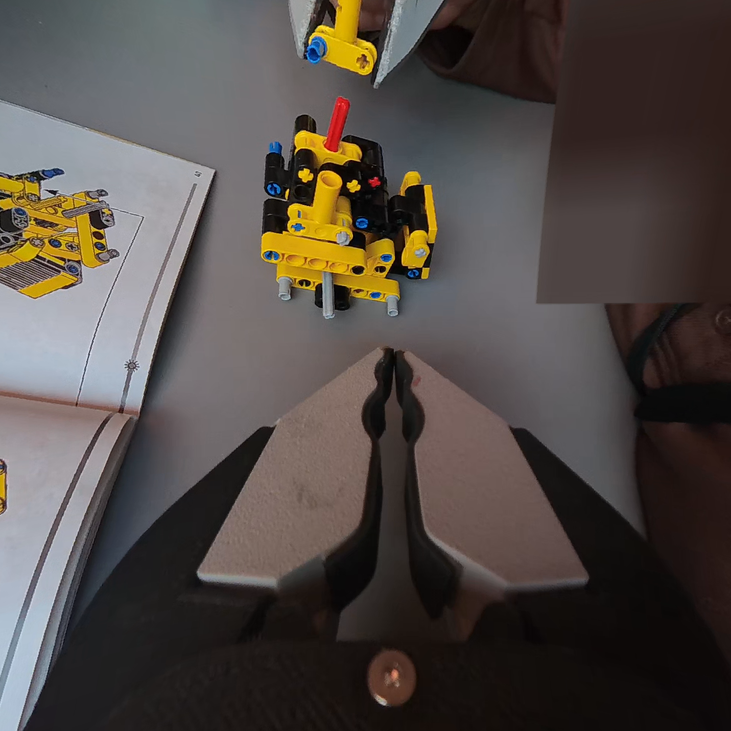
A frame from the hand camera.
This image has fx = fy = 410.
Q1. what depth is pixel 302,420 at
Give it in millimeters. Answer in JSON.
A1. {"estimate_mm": 98}

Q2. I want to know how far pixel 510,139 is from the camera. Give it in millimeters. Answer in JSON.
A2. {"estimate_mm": 290}

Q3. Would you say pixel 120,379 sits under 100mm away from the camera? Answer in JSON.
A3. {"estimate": false}

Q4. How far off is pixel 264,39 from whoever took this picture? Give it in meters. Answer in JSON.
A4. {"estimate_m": 0.249}

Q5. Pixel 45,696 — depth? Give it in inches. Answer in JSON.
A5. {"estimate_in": 2.1}

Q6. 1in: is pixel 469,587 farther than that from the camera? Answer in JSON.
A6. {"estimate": true}

